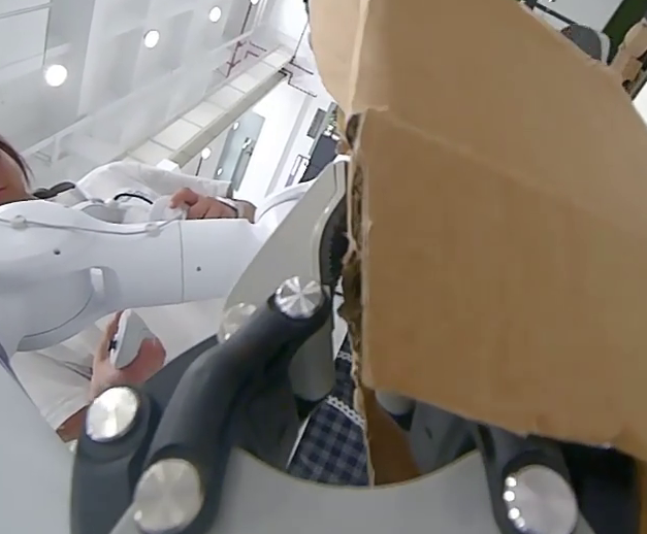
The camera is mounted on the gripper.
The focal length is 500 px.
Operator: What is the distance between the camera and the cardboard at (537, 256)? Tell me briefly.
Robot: Depth: 7.4 centimetres.
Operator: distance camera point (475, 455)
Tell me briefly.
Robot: 6.9 centimetres or so.
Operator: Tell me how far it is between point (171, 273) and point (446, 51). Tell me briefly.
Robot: roughly 48.8 centimetres
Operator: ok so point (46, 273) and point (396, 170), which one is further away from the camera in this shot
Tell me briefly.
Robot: Probably point (46, 273).
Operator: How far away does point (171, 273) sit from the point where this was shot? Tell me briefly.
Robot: Somewhere near 54.3 centimetres.
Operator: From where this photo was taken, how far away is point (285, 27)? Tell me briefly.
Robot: Maybe 632.2 centimetres.
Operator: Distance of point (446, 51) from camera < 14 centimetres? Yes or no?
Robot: yes
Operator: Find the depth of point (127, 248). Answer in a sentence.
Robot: It's about 52.5 centimetres away.
